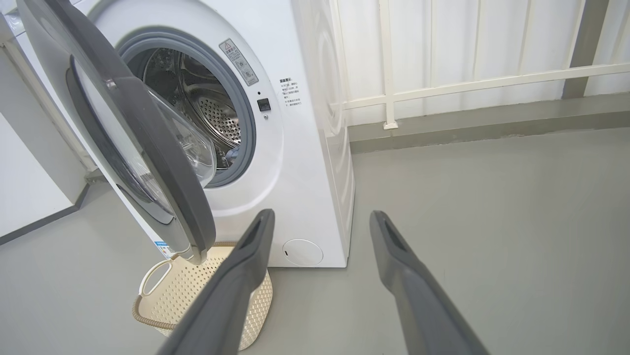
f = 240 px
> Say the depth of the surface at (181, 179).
Close to 10 inches.
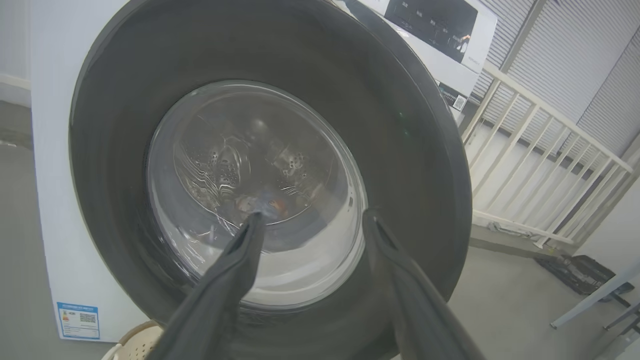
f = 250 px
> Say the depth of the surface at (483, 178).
Close to 58 inches.
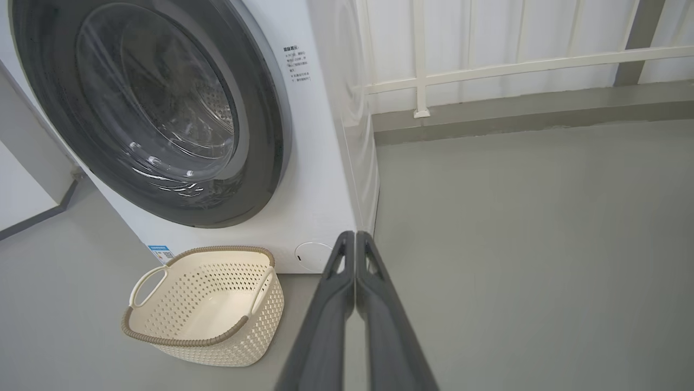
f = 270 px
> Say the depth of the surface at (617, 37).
Close to 35 inches.
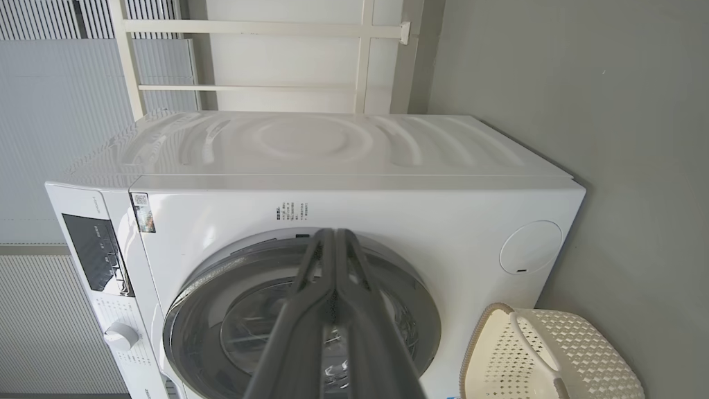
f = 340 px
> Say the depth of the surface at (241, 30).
Close to 37 inches.
